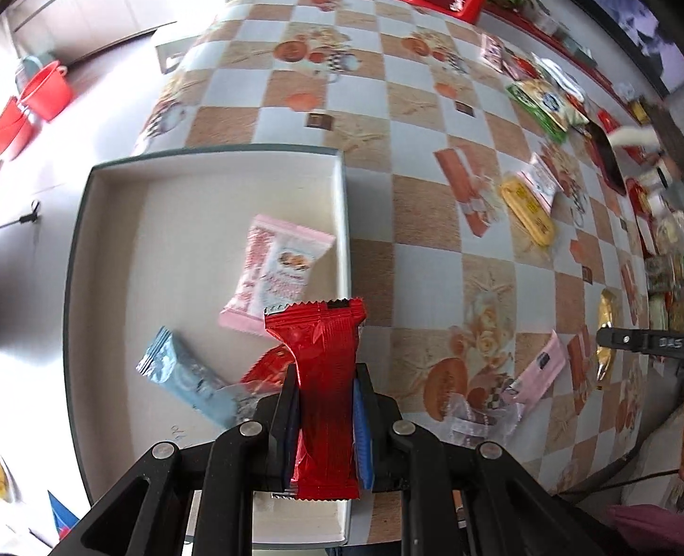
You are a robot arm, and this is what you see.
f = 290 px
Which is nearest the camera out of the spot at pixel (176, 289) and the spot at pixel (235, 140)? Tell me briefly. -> Going with the spot at pixel (176, 289).
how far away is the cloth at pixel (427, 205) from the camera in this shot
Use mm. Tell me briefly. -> Maybe 244 millimetres.
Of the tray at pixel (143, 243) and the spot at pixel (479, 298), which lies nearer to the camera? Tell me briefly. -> the tray at pixel (143, 243)
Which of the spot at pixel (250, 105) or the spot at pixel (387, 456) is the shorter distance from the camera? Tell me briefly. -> Should be the spot at pixel (387, 456).
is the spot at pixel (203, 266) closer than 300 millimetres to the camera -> yep
